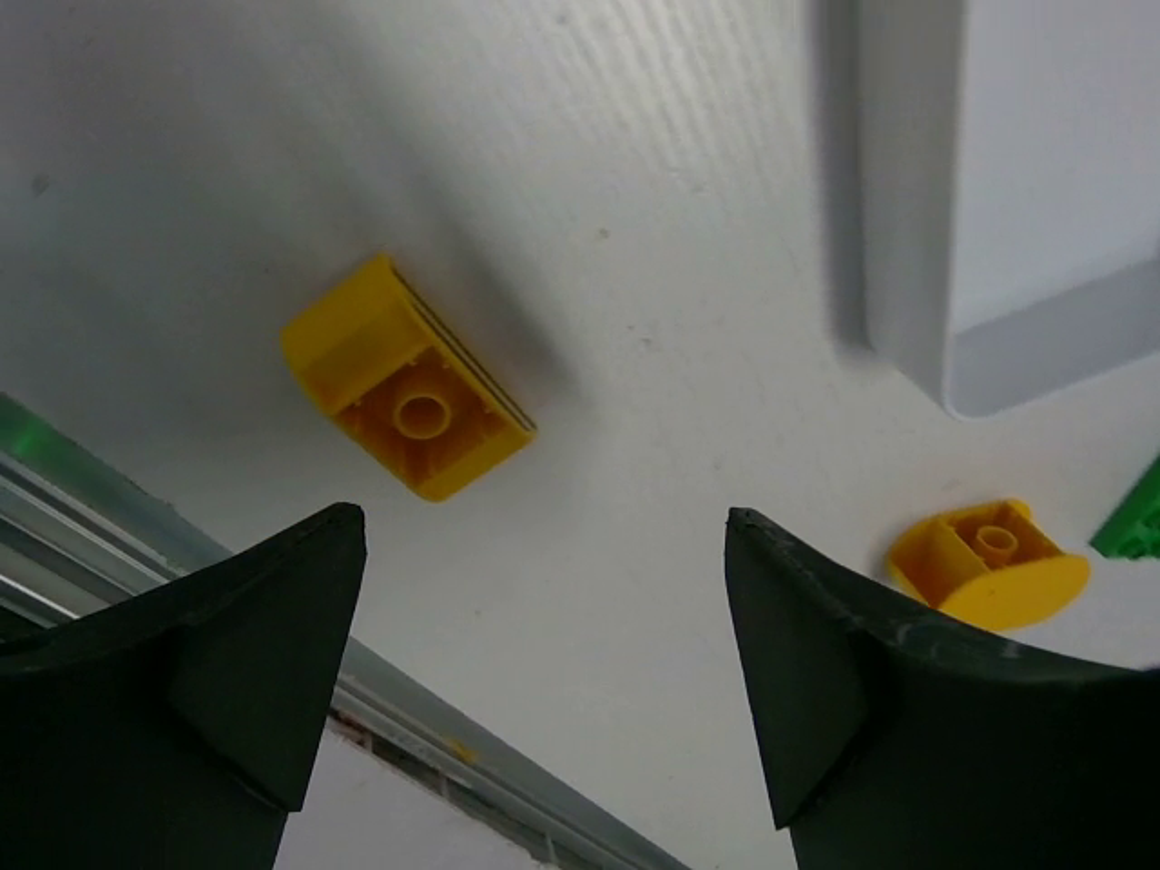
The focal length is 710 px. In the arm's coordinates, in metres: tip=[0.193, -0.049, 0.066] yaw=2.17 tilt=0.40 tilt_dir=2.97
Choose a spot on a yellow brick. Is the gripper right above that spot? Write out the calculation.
Yellow brick: pixel (412, 385)
Going straight down, the gripper lands at: (502, 422)
Gap right in the picture ≈ -0.022 m
Gap up in the picture ≈ 0.011 m
Picture right, in the arm's axes = (cos(yaw), sin(yaw)) = (cos(2.17), sin(2.17)) = (-0.564, 0.826)
Picture up, in the arm's axes = (-sin(yaw), cos(yaw)) = (-0.826, -0.564)
Move = gap right × picture right + gap up × picture up = -0.022 × (-0.564, 0.826) + 0.011 × (-0.826, -0.564) = (0.003, -0.024) m
Target = tip + move = (0.193, -0.049) + (0.003, -0.024) = (0.196, -0.073) m
Length of the move = √(0.003² + (-0.024)²) = 0.024 m
Lined up (within 0.02 m)? 0.024 ≥ 0.02, so no
